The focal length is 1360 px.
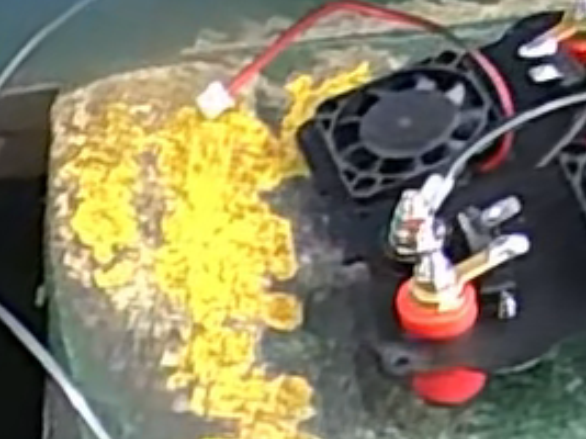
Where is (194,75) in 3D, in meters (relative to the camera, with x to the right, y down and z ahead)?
(-0.028, -0.041, 0.386)

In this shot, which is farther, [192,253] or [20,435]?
[20,435]

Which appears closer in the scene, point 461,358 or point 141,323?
point 461,358

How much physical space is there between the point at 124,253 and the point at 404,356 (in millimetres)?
88

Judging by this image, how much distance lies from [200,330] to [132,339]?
1.6cm

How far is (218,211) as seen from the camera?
342mm

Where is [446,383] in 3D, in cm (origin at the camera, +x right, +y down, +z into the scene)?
(3.2, 3.4, 28.8)

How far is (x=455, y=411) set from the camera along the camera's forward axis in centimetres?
28.8

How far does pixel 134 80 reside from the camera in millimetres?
386

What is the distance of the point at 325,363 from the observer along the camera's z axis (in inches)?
11.90

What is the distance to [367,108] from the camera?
345mm

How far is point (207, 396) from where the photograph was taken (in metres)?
0.297

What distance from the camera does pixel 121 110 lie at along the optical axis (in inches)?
14.83

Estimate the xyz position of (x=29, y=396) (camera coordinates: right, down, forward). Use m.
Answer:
(-0.254, 0.171, 1.305)

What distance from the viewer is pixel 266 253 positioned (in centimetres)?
33.0

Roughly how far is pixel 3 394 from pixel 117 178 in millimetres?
1006

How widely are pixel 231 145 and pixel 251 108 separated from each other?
0.054 feet

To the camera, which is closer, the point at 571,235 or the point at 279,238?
the point at 571,235

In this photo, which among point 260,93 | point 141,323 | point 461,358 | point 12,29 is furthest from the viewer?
point 12,29

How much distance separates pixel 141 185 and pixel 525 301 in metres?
0.117

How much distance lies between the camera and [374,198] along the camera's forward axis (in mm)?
320

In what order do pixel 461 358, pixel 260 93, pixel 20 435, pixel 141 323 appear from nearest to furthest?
pixel 461 358
pixel 141 323
pixel 260 93
pixel 20 435

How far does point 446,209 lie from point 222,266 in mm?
61
